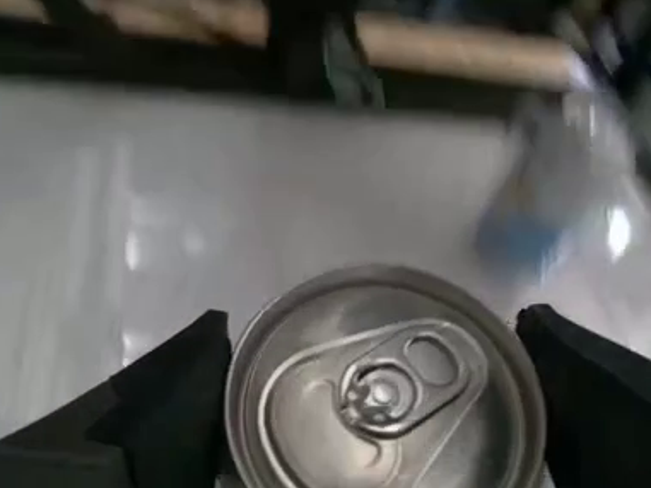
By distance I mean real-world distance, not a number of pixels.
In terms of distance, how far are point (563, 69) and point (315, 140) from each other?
0.382 m

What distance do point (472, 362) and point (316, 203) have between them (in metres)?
0.330

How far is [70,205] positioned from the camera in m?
0.360

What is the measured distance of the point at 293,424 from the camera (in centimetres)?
8.5

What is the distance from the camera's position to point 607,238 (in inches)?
18.99

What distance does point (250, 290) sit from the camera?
353 mm

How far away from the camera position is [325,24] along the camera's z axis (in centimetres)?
45.3

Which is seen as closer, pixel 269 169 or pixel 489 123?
pixel 269 169

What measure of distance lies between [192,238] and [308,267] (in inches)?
3.14

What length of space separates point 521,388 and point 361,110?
17.60 inches

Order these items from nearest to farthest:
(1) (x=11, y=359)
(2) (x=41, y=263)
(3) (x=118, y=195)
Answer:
(1) (x=11, y=359) < (2) (x=41, y=263) < (3) (x=118, y=195)

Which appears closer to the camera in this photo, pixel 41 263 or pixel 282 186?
pixel 41 263

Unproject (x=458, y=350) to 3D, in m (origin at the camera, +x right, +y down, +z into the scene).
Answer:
(0.023, 0.018, 0.096)

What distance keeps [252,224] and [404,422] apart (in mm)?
312

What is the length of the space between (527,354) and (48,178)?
14.11 inches

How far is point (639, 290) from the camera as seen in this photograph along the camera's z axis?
1.465 ft

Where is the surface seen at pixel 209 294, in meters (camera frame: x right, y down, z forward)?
(-0.072, 0.031, 0.343)

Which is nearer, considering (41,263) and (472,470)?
(472,470)

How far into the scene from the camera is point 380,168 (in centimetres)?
46.6

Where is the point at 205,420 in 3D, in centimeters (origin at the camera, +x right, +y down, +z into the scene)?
(-1.8, 2.7, 8.5)

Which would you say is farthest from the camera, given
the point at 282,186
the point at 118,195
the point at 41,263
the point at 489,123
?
the point at 489,123

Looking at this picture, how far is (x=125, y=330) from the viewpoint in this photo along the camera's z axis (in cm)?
31.3

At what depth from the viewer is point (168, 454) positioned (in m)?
0.072
